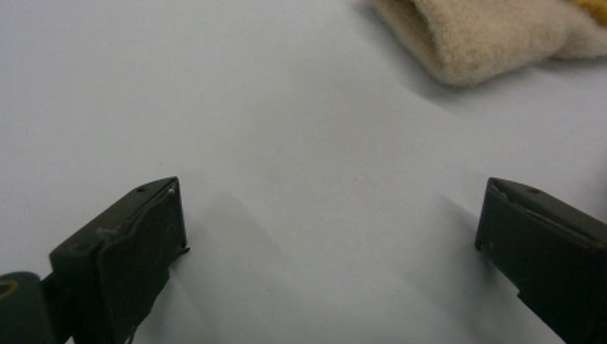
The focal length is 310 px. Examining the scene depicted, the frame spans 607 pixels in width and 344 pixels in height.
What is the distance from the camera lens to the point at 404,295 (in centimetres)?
9.5

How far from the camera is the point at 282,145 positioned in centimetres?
11.7

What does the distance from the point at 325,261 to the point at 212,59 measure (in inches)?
3.87

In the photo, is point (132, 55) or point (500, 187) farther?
point (132, 55)

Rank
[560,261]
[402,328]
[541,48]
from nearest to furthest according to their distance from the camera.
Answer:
[560,261], [402,328], [541,48]

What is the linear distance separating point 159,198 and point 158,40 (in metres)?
0.10

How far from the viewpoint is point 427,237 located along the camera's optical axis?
103mm

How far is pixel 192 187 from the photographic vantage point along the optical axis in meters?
0.11

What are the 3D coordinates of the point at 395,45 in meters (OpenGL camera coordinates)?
(0.042, 0.057, -0.140)

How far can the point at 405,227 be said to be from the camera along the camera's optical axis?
0.342 ft

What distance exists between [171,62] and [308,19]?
0.218 feet

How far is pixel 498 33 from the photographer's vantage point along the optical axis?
11.3cm

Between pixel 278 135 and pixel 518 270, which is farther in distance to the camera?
pixel 278 135

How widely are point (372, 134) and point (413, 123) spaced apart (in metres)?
0.02

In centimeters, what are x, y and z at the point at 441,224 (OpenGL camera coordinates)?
(4.7, -1.8, -10.5)

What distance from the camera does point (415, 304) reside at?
94 mm

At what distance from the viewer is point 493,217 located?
81mm
